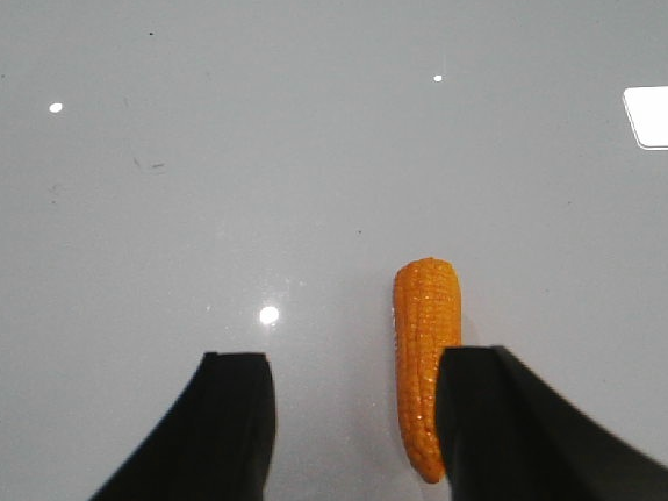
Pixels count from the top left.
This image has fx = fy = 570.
What's the 3D distance pixel (330, 403) to pixel (207, 100) in millimetres? Number only.
335
Tell me how far into the scene pixel (44, 324) sits, measured from the camera. Report lengths in millimetres. Number only.
425
Farther one, pixel (414, 499) or pixel (352, 257)?
pixel (352, 257)
What's the camera depth reading for pixel (207, 100) in millimetres? Number only.
561
What depth would a depth sensor at the camera report for pixel (330, 403) in millimetres? Number only.
367
What's the distance to pixel (149, 94) from the camera position in millimetres? Number only.
576
Pixel (382, 51) is how far from the camera in millimetres? Number only.
576
